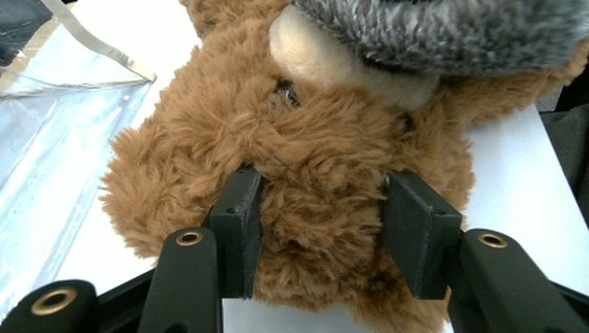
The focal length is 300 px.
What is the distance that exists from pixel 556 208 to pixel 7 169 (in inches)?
16.36

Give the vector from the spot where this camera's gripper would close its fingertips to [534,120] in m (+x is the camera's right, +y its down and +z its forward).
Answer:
(0.136, -0.036, 0.068)

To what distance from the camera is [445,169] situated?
0.099 m

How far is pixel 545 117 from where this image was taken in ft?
1.051

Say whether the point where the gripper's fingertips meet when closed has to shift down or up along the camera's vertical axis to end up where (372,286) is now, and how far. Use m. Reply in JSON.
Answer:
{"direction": "down", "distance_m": 0.029}

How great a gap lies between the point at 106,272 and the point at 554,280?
0.252 meters

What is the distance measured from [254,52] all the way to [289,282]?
74mm

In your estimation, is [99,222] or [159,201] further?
[99,222]

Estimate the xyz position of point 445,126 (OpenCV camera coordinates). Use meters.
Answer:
(0.051, -0.014, 0.102)

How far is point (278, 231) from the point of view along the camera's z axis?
8.6cm

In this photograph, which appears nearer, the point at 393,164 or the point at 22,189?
the point at 393,164

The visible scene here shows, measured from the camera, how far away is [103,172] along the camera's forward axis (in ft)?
0.799

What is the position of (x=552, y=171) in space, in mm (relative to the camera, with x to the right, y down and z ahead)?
(142, 2, 165)

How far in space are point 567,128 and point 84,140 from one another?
0.453 meters

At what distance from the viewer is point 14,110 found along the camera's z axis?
32.0cm

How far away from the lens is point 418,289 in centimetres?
7.2

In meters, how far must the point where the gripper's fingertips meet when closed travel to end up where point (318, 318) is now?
0.081

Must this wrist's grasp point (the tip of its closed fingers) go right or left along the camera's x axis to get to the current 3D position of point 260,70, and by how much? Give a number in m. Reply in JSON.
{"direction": "left", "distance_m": 0.021}

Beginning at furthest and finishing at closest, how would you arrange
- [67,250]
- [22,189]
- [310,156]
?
[22,189], [67,250], [310,156]

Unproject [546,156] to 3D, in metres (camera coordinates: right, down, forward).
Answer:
(0.143, -0.006, 0.170)

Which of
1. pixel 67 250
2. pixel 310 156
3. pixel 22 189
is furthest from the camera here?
pixel 22 189

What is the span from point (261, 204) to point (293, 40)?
5.9 centimetres

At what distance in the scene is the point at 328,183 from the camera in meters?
0.085

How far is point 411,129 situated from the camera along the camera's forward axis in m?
0.097

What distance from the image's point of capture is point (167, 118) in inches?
3.73
